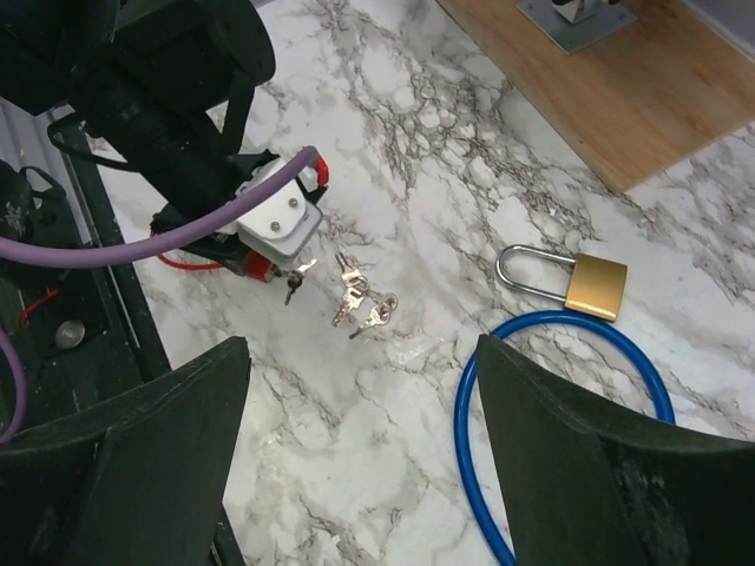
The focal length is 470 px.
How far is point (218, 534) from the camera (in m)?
0.38
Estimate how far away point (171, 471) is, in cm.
9.2
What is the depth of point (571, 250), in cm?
44.6
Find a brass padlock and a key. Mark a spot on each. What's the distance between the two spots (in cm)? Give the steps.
Brass padlock: pixel (598, 280), depth ≈ 41.5 cm
Key: pixel (355, 295), depth ≈ 44.8 cm
Offset in the image plane ≈ 22.1 cm
Depth offset = 44.8 - 41.5 = 3.3 cm
Distance = √(offset in the image plane² + depth offset²) = √(22.1² + 3.3²) = 22.3 cm
